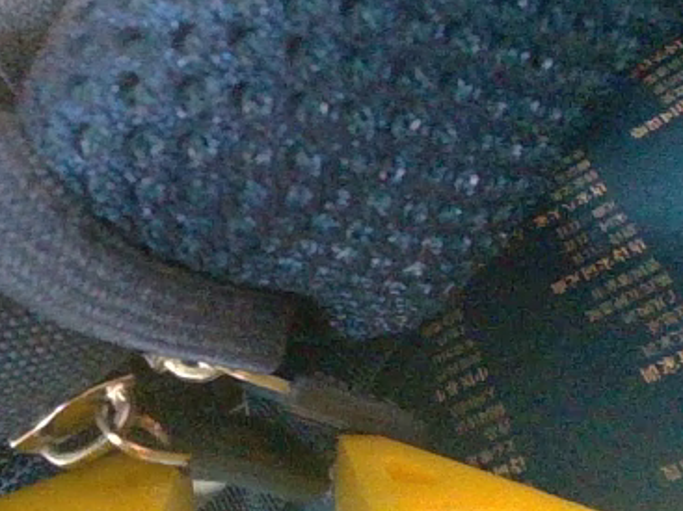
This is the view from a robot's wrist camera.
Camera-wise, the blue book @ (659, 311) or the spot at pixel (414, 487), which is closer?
spot at pixel (414, 487)
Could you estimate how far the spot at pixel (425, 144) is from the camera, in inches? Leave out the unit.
2.4
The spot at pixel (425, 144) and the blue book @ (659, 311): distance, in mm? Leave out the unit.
77
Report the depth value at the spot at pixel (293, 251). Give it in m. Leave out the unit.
0.061
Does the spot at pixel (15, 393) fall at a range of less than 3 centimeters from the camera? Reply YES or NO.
NO
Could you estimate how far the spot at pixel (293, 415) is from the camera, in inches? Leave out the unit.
3.7
